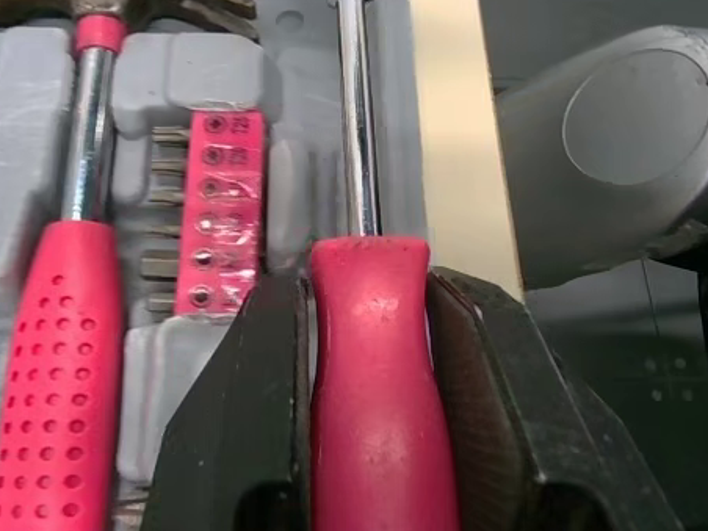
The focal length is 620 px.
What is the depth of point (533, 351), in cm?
6.9
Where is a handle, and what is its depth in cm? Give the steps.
Position in the image: (49, 505)
Edges: (2, 409), (114, 419)
Apparent size = √((114 − 2)² + (419 − 409)²) = 112 px
Real size ≈ 2.0 cm
Distance from the camera = focal length × real size ÷ apparent size = 620 × 2.0 ÷ 112 = 11.1 cm
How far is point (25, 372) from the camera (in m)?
0.114
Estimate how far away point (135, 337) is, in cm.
12.1
